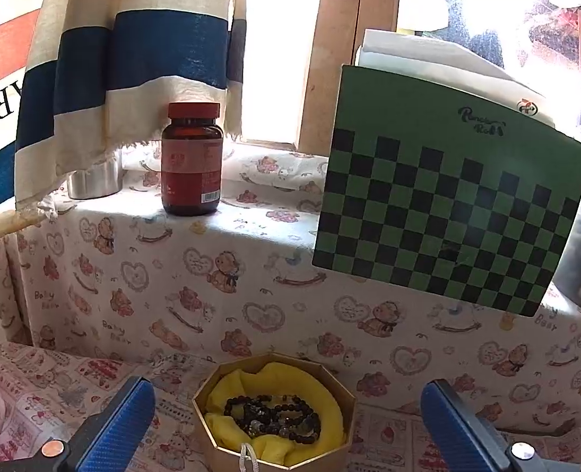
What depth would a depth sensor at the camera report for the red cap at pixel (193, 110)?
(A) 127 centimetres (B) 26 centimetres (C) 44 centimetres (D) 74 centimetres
B
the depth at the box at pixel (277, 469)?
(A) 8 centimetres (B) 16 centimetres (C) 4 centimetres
B
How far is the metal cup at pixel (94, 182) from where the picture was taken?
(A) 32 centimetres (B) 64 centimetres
A
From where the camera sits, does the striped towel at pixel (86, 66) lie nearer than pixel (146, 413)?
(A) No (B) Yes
A
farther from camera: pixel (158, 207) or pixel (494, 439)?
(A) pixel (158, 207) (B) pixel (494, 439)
A
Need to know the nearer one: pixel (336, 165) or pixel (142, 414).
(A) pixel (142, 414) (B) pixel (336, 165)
A
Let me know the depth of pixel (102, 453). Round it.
6 centimetres
